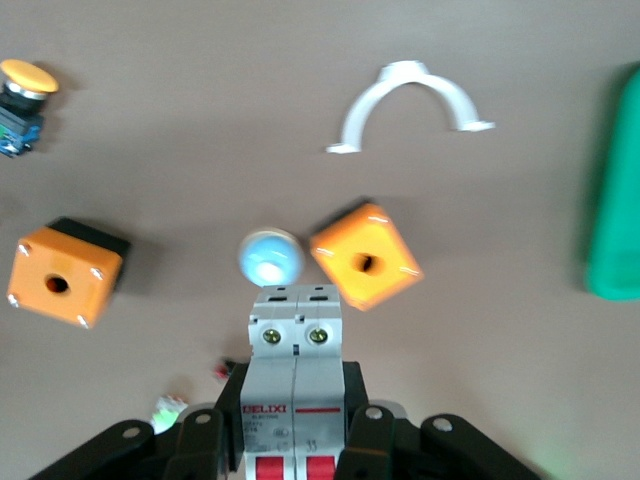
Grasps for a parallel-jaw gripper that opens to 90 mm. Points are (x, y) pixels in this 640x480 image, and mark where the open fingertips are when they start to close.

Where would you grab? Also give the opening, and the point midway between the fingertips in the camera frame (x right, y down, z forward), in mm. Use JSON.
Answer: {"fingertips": [[325, 272], [401, 228]], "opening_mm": 90, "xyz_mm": [41, 10, 396]}

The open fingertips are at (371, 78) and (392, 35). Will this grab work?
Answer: No

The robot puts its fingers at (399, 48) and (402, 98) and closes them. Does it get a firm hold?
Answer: Yes

